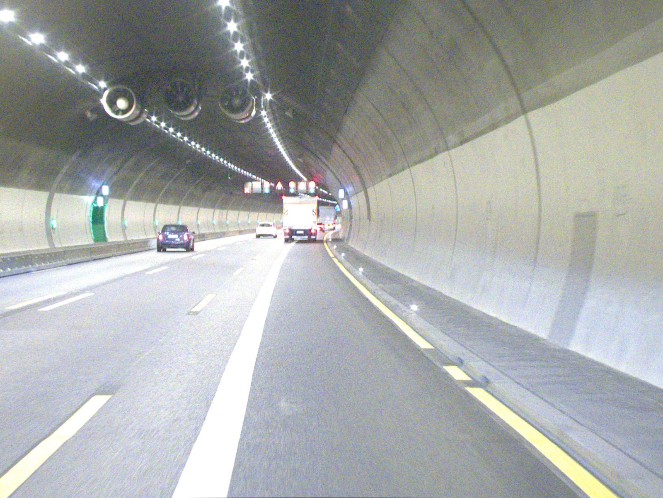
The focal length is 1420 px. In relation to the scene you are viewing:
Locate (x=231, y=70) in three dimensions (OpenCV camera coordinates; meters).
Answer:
(-4.39, -7.76, 62.27)

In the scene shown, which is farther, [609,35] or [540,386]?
[609,35]

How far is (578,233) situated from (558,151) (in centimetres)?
143

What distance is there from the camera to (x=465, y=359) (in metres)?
16.4

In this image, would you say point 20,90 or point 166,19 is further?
point 20,90

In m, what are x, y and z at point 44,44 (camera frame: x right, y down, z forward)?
(-9.39, -6.64, 46.31)

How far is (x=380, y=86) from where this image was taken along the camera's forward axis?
124ft

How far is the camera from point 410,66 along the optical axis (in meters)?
29.9

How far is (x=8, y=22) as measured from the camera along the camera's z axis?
134ft

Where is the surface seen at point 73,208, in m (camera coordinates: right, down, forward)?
(-14.52, -2.28, 79.57)

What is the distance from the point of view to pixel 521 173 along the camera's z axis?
22381 millimetres

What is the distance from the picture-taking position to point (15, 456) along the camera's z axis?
30.3 ft

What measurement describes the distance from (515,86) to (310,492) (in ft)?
43.7

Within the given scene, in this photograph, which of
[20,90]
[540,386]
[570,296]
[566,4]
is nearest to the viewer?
[540,386]

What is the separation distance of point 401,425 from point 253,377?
12.0 feet

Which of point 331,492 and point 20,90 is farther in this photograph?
point 20,90

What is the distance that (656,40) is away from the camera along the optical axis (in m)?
13.1

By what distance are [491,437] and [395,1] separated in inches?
632

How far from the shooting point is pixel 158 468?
8.99 m

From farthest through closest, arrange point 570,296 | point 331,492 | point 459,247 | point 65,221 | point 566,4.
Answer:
point 65,221 > point 459,247 > point 570,296 > point 566,4 > point 331,492

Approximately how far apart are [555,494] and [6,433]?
4272mm

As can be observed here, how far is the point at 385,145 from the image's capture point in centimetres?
4950

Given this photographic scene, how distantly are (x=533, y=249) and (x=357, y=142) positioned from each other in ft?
138
